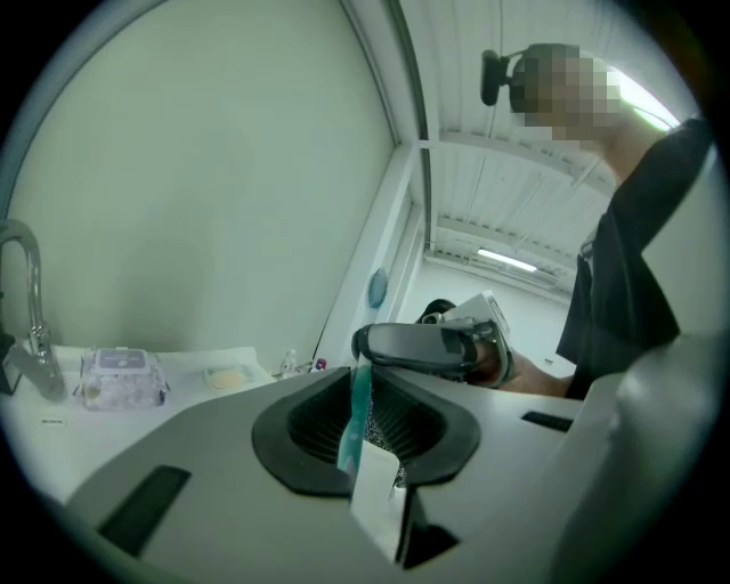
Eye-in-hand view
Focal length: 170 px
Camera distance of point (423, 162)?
5.4 feet
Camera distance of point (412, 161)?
4.5 feet
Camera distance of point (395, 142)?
4.2 feet
